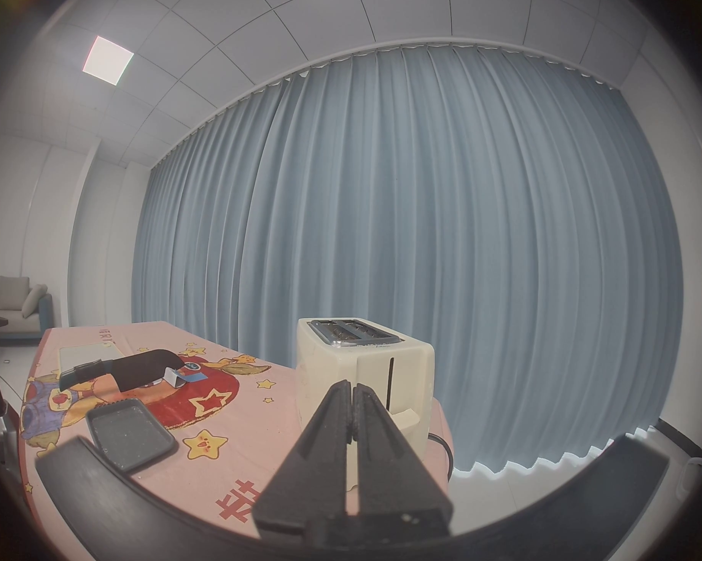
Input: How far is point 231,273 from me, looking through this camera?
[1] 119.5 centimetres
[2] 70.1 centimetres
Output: 1
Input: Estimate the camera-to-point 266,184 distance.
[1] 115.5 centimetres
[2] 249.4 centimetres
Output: 1
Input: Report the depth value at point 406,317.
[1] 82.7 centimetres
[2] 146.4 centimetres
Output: 1
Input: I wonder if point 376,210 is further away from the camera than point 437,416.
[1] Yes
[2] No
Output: 1
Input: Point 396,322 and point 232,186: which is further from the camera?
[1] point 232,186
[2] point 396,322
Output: 1
